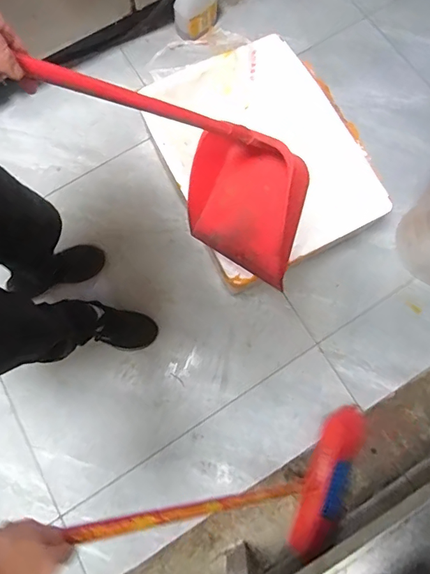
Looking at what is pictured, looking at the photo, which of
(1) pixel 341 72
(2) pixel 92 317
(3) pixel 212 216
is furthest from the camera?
(1) pixel 341 72

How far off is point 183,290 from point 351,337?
49.8 cm

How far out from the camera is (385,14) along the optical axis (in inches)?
55.24

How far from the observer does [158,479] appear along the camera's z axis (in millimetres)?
1269

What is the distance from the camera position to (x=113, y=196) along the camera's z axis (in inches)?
52.48

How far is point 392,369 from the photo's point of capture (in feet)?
4.334

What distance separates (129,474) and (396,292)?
0.896 m

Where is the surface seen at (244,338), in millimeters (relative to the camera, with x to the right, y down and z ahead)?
(76, 120, 1303)

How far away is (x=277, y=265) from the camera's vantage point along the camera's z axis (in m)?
0.851

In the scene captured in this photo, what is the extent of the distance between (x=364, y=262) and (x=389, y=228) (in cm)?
12.7

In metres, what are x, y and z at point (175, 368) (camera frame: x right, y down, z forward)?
(-0.117, 0.203, 1.311)

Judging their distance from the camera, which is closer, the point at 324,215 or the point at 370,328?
the point at 324,215

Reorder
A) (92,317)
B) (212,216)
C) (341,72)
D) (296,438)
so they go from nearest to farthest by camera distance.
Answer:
(212,216) < (92,317) < (296,438) < (341,72)

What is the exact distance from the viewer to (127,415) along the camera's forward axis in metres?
1.288

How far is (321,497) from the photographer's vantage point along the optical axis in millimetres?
1271

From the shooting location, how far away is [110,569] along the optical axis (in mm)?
1254

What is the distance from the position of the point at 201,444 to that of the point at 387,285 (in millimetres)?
691

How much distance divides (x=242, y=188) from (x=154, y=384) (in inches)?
26.42

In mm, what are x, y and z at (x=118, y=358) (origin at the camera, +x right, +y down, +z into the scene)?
(-280, 178, 1312)

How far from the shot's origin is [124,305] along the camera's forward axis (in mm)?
1312

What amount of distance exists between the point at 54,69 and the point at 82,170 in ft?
3.101

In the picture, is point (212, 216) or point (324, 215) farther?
point (324, 215)
